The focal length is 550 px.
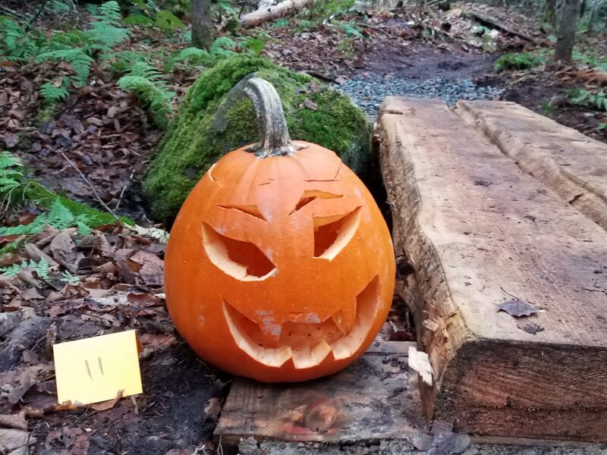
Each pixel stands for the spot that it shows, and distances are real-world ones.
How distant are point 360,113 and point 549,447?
3.14 m

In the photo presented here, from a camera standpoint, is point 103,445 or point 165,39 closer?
point 103,445

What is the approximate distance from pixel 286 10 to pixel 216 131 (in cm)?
1054

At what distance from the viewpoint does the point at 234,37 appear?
399 inches

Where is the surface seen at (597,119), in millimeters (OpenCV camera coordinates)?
(3301, -1217, 5948)

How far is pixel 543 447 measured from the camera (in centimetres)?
155

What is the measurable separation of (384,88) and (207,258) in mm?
8278

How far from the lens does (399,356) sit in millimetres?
1953

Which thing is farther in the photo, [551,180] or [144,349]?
[551,180]

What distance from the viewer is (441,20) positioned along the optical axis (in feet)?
48.9

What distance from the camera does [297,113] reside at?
13.2 ft

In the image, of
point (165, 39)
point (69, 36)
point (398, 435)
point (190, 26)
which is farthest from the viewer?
point (190, 26)

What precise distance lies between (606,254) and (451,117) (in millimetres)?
2944

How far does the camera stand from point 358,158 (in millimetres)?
4287

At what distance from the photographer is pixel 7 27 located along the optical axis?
6.66 m

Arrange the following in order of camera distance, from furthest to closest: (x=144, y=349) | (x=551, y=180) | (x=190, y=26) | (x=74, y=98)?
(x=190, y=26) > (x=74, y=98) > (x=551, y=180) > (x=144, y=349)

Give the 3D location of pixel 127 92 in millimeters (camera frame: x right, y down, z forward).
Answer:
(-1756, -1361, 5777)

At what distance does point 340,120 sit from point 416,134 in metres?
0.58

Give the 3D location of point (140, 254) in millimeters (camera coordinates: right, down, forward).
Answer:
(-864, 144, 3076)

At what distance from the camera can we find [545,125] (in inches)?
178

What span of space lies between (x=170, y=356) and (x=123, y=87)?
13.2ft

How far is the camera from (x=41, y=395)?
5.98 feet

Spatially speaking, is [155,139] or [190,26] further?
[190,26]
